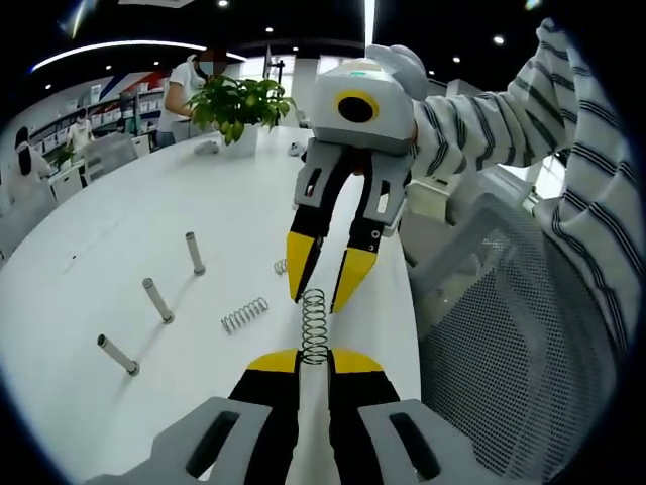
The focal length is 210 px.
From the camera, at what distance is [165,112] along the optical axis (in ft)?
3.124

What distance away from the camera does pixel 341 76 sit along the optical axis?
9.5 centimetres

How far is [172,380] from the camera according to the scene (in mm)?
136

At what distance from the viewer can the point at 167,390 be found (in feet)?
0.414

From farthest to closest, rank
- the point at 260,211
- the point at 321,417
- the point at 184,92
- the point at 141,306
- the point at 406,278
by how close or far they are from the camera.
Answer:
the point at 184,92 → the point at 260,211 → the point at 406,278 → the point at 141,306 → the point at 321,417

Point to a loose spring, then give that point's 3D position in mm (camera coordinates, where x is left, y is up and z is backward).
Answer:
(245, 314), at (74, -64, -205)

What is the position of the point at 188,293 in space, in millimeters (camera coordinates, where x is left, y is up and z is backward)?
(154, -49, -219)

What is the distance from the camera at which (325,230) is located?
157 millimetres

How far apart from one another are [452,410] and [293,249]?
22.3cm

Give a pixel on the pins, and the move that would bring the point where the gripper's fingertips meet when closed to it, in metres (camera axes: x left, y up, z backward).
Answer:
(156, 299), offset (0.159, 0.013, -0.046)

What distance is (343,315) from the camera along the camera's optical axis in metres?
0.228

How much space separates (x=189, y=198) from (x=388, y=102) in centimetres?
45.4

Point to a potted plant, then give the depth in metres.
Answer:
[237, 106], 0.553 metres

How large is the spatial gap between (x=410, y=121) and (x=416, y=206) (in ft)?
4.479

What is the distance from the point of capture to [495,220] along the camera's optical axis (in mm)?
196

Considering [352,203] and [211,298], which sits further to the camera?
[352,203]

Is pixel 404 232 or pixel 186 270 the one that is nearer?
pixel 186 270

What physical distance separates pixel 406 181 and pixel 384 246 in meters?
0.209

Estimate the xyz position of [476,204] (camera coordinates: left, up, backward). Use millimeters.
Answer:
(-209, 62, -218)

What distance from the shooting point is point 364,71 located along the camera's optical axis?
97 mm

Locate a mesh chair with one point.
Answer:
[506, 303]
